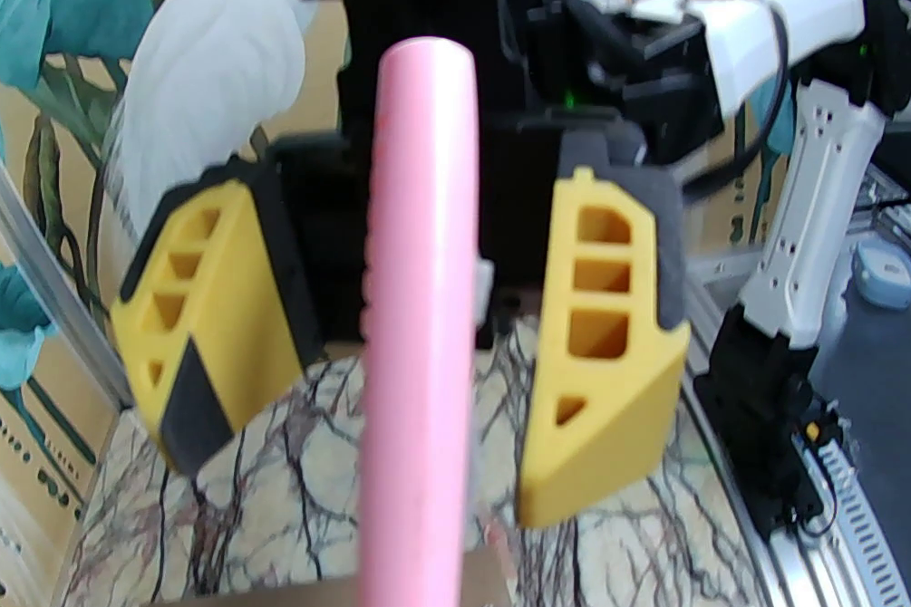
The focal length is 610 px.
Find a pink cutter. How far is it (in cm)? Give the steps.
Location: (424, 178)
Opposite edges: (362, 443), (468, 446)
Apparent size = sqrt((468 - 362)**2 + (446 - 443)**2) = 106 px
Physical size ~ 1.2 cm
Depth = focal length * physical size / apparent size = 610 * 1.2 / 106 = 6.9 cm
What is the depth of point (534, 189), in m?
0.139
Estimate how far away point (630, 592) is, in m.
0.433
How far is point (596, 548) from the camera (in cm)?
47.2
